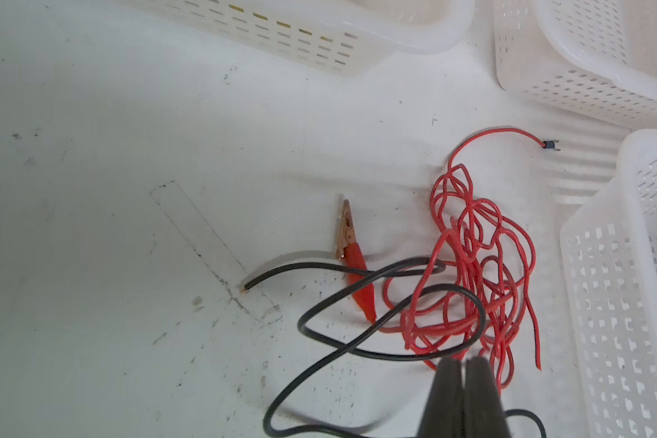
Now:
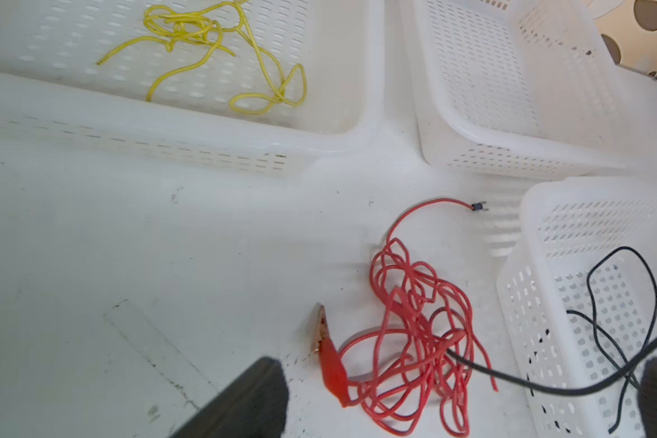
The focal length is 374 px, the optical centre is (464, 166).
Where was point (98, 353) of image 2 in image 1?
[143, 232]
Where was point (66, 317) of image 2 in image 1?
[111, 187]
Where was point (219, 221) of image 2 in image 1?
[272, 112]
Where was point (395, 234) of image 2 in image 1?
[459, 160]
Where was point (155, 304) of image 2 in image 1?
[202, 190]
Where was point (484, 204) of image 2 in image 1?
[556, 143]
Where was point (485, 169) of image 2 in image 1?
[564, 103]
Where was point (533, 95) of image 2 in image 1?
[625, 27]
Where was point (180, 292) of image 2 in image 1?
[229, 182]
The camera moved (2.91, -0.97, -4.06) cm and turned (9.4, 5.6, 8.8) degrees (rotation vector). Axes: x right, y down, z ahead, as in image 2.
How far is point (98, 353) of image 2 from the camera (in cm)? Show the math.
Same point in image 1: (143, 232)
Lens distortion: small, but non-square pixels can throw off triangulation
Depth by eye ≈ 20.1 cm
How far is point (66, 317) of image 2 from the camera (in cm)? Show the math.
Same point in image 1: (111, 187)
Lens distortion: small, but non-square pixels can throw off triangulation
Depth by eye ≈ 20.2 cm
